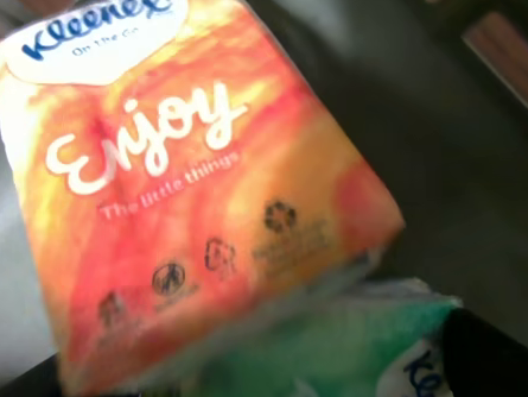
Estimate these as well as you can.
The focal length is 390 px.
Report fingertip-to-bag at (175,249) range. In inches, please.
1.8
